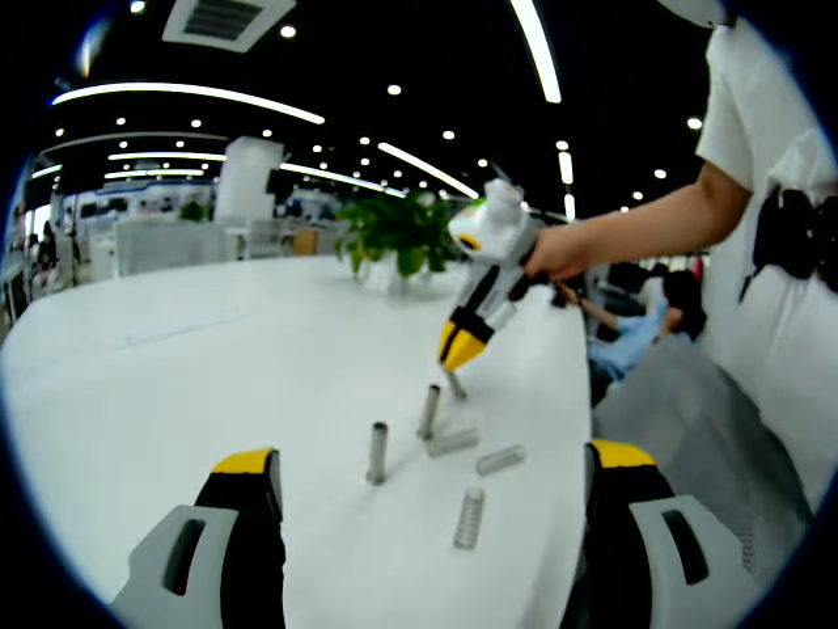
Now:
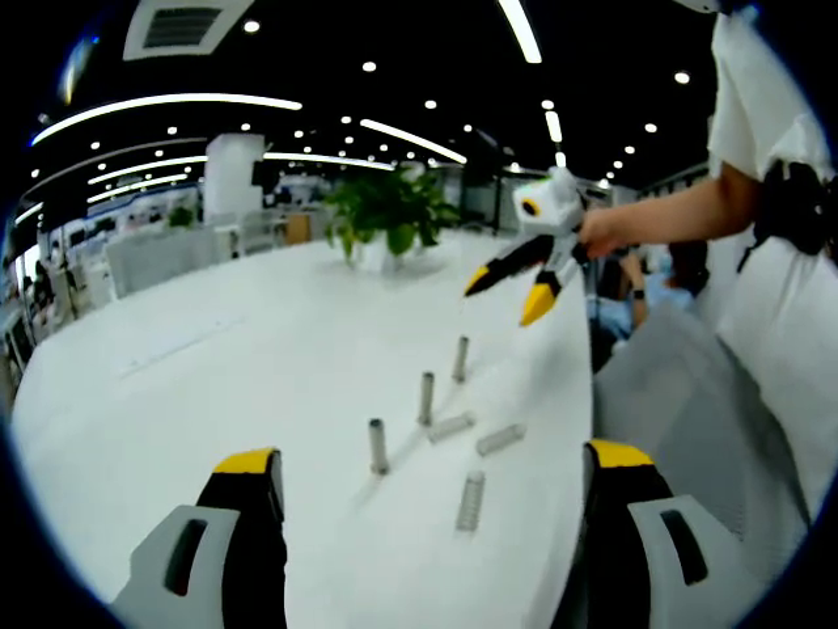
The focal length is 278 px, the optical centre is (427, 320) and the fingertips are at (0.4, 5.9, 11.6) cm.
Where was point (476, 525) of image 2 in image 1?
[474, 542]
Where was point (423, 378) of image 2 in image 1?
[429, 389]
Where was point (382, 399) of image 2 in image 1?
[381, 408]
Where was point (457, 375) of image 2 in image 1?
[460, 393]
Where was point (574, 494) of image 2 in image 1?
[574, 513]
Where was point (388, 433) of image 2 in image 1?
[390, 440]
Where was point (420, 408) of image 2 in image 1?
[423, 420]
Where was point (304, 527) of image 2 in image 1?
[302, 529]
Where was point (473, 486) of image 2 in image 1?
[472, 504]
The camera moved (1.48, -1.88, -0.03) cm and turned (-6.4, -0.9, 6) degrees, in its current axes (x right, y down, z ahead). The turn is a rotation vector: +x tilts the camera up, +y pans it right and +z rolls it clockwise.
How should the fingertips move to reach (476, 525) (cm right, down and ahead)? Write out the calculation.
Same point in image 1: (474, 542)
Lens distortion: too large to triangulate
Depth by eye ≈ 16.6 cm
Right of the camera ≈ 3.7 cm
Down from the camera ≈ 15.4 cm
Offset = (right, down, depth) - fingertips = (3.7, 15.4, 16.6) - (0.4, 5.9, 11.6) = (3.3, 9.5, 5.0) cm
Would the fingertips close on that exact spot? no
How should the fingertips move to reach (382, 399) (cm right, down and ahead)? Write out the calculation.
Same point in image 1: (381, 408)
Lens distortion: too large to triangulate
Depth by eye ≈ 29.9 cm
Right of the camera ≈ -5.0 cm
Down from the camera ≈ 8.7 cm
Offset = (right, down, depth) - fingertips = (-5.0, 8.7, 29.9) - (0.4, 5.9, 11.6) = (-5.4, 2.8, 18.3) cm
Would the fingertips close on that exact spot? no
